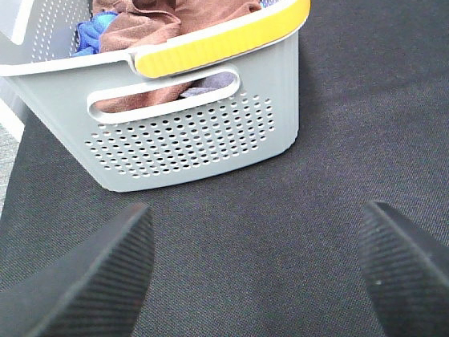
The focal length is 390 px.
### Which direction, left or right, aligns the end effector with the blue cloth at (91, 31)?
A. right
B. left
B.

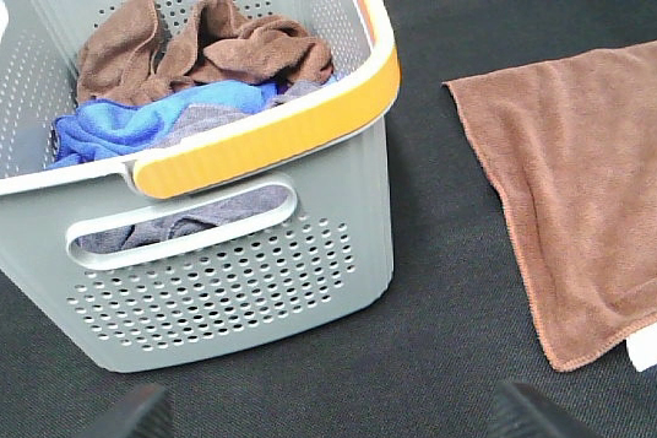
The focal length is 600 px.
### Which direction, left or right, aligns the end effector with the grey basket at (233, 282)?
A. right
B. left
B.

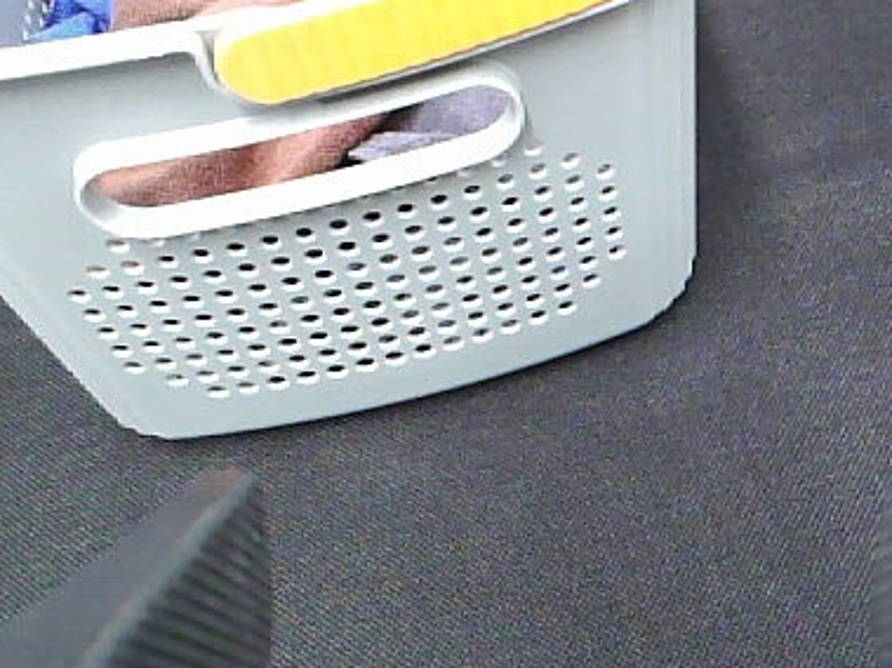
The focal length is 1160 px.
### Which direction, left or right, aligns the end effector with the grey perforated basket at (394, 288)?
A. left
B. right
A.

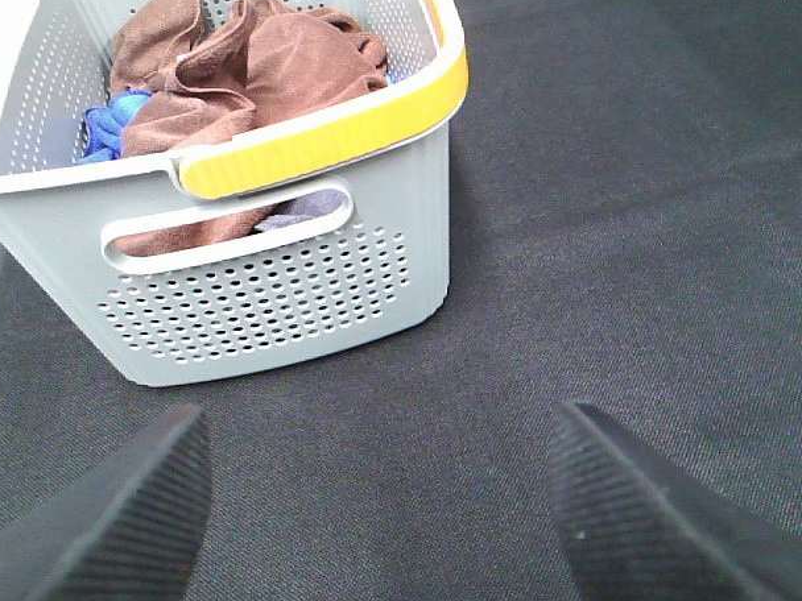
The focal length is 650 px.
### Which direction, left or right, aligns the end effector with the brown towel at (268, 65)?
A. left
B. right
A.

